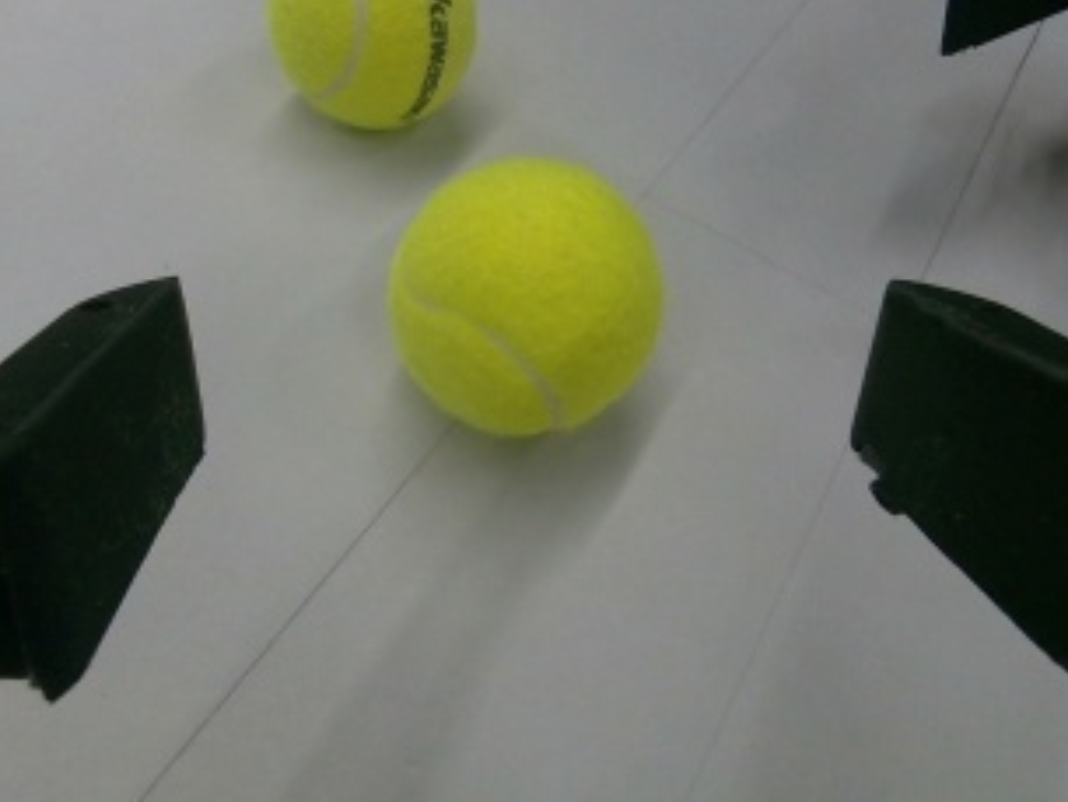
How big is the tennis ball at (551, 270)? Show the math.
True span ≈ 6.2 cm
Endpoints: (428, 393), (622, 200)
Span in the image = √((622 - 428)² + (393 - 200)²) = 274 px
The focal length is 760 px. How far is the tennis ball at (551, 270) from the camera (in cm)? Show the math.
Distance = focal length · true span / span in the image = 760 · 6.2 / 274 = 17.2 cm
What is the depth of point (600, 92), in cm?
29.4
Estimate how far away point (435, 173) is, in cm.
26.0
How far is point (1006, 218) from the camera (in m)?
0.275
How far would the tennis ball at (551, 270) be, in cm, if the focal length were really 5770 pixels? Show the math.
Distance = focal length · true span / span in the image = 5770 · 6.2 / 274 = 130.6 cm
